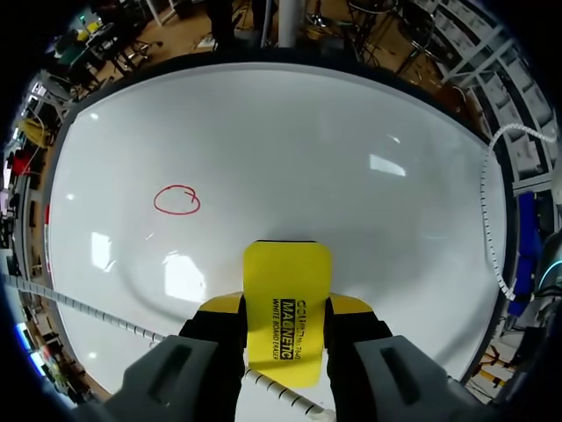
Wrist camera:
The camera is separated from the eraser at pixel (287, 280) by 4 in.
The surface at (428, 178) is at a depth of 6 in.
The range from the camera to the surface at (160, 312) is 5 in.
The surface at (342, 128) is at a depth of 6 in.
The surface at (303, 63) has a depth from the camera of 6 in.
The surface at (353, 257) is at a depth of 5 in.
